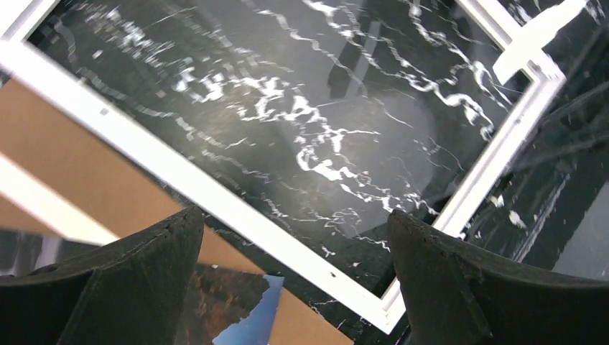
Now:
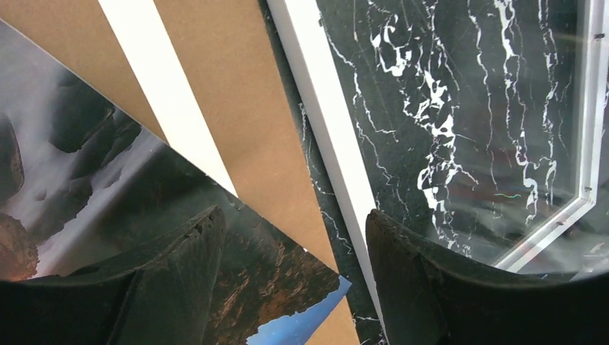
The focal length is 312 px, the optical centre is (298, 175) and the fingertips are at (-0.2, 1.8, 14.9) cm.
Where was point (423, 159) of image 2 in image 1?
[292, 144]
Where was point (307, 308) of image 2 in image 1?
[249, 312]
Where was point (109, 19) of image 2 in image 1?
out of view
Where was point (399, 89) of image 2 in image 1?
[226, 106]
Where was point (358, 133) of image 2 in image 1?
[208, 159]
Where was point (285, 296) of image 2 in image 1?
[221, 308]
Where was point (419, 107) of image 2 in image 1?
[257, 108]
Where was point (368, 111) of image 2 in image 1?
[209, 138]
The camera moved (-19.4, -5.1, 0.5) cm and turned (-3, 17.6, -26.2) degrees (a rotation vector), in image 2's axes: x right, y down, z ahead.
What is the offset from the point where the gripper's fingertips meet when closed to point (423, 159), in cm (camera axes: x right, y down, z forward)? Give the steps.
Same point in image 1: (292, 144)
Lens distortion: small
Without the rotation = (292, 144) rotated by (3, -17.6, 26.2) degrees = (215, 104)
Shift in x = 215 - 423 = -208 px
Pixels from centre = 215 - 298 = -83 px
Depth = (focal length * move right - pixels from centre * move ahead) / shift = (312 * (-19.4) - (-83) * 0.5) / (-208) = (-6052.8 - (-41.5)) / (-208) = -6011.3 / (-208) = 28.9 cm
Right of the camera = (x - centre x) * depth / focal length = (423 - 298) * 28.9 / 312 = 11.6 cm
Down from the camera = (y - centre y) * depth / focal length = (159 - 175) * 28.9 / 312 = -1.5 cm
Offset = (right, down, depth) - fingertips = (11.6, -1.5, 28.9) - (-0.2, 1.8, 14.9) = (11.8, -3.3, 14.0) cm
Between the fingers? no
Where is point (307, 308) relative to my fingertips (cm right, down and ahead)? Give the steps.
Same point in image 1: (249, 312)
Lens distortion: small
Without the rotation = (249, 312) rotated by (3, -17.6, 26.2) degrees = (86, 248)
Shift in x = 86 - 307 = -221 px
Pixels from centre = 86 - 298 = -212 px
Depth = (focal length * move right - pixels from centre * move ahead) / shift = (312 * (-19.4) - (-212) * 0.5) / (-221) = (-6052.8 - (-106)) / (-221) = -5946.8 / (-221) = 26.9 cm
Right of the camera: about 0.7 cm
Down from the camera: about 11.6 cm
Offset = (right, down, depth) - fingertips = (0.7, 11.6, 26.9) - (-0.2, 1.8, 14.9) = (0.9, 9.8, 12.0) cm
Between the fingers? no
